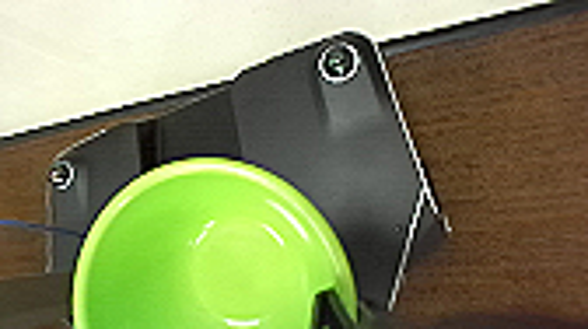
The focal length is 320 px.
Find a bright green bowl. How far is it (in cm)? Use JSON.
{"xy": [211, 253], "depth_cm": 18.7}
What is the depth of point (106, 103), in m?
0.910
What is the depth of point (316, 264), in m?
0.180
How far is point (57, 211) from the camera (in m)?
0.594
